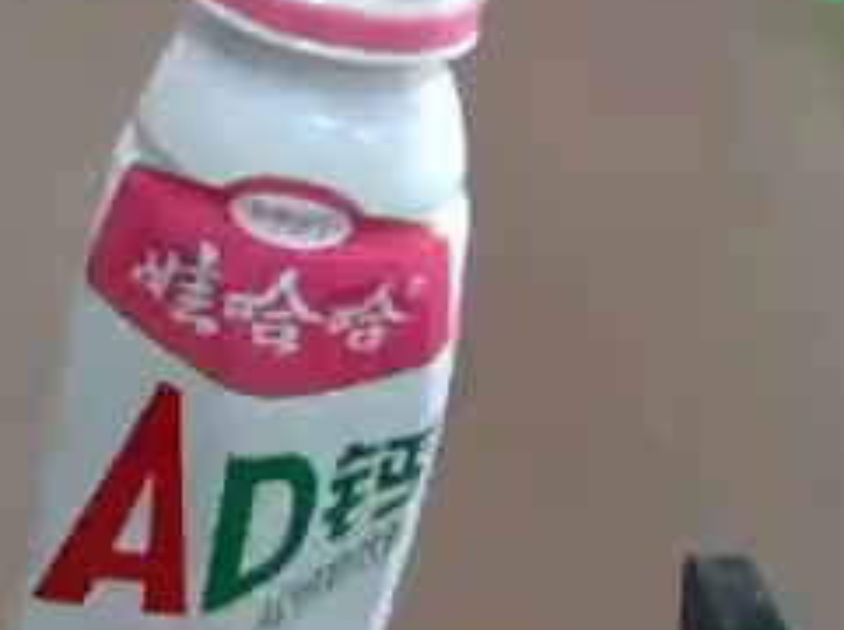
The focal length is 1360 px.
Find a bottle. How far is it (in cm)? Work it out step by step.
Pixel: (236, 467)
Opposite edges: (63, 373), (435, 445)
Size in pixels = √((435 - 63)² + (445 - 373)²) = 379 px
Physical size ≈ 5.6 cm
Distance = focal length × physical size / size in pixels = 1360 × 5.6 / 379 = 20.1 cm
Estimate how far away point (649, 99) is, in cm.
67.5
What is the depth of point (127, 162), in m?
0.190
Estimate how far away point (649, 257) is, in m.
0.528
